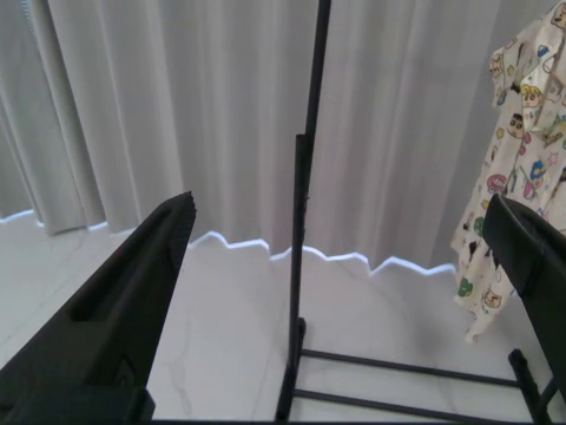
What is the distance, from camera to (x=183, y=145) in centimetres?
147.1

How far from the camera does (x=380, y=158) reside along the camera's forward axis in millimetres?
1387

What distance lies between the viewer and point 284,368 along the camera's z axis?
45.91 inches

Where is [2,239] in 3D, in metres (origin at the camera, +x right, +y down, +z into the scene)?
(-1.154, 0.110, 1.651)

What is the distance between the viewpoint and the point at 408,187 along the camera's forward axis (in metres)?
1.43

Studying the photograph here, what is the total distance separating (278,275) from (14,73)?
3.875 ft

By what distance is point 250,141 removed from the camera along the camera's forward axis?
1.45 meters

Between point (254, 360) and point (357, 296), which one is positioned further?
point (357, 296)

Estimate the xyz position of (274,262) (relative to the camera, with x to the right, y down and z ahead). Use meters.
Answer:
(-0.032, 0.205, 1.569)

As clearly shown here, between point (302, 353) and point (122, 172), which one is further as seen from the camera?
point (122, 172)

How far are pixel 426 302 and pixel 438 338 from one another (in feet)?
0.54

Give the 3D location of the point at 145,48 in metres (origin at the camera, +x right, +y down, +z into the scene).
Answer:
(-0.454, -0.544, 1.305)

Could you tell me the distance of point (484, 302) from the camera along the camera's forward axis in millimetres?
769

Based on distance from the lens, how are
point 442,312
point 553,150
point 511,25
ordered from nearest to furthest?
1. point 553,150
2. point 511,25
3. point 442,312

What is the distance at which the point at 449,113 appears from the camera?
1257mm

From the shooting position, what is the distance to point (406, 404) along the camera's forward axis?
1.07 m

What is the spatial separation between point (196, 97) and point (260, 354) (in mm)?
908

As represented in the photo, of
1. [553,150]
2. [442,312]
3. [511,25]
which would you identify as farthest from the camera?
[442,312]

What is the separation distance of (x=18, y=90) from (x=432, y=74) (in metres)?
1.44

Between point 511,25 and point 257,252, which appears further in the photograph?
point 257,252

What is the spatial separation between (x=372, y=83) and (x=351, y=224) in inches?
22.52

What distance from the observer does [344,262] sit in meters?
1.60

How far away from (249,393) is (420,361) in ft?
1.79
